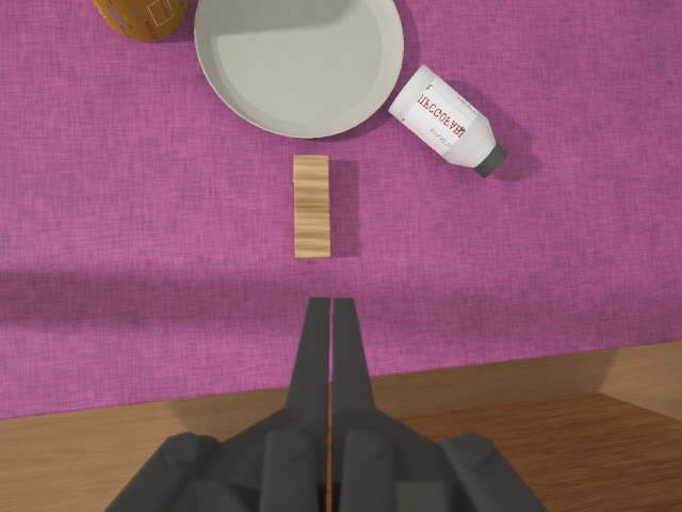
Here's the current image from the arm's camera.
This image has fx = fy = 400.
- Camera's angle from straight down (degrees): 9°
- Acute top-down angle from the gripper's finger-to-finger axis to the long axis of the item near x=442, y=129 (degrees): 38°
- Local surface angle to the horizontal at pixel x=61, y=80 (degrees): 0°
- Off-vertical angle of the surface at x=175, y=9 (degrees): 0°
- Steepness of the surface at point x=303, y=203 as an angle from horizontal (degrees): 0°
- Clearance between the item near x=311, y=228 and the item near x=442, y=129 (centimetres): 6.8 centimeters
